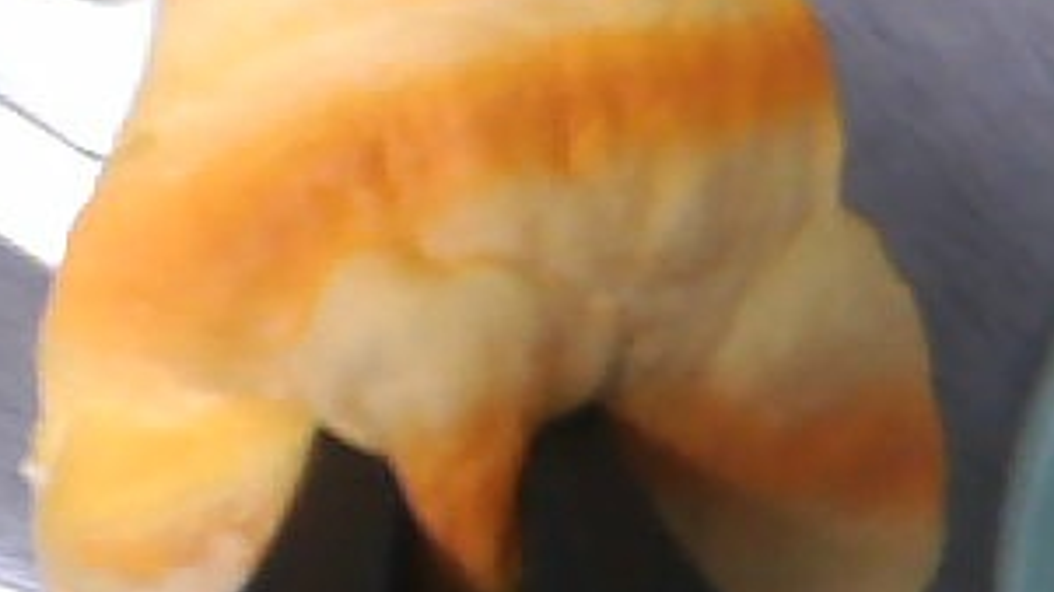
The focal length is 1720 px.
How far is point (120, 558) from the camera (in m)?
0.121
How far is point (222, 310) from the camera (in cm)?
12.0
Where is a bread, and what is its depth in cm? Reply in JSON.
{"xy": [477, 162], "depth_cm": 11.8}
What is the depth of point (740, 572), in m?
0.122
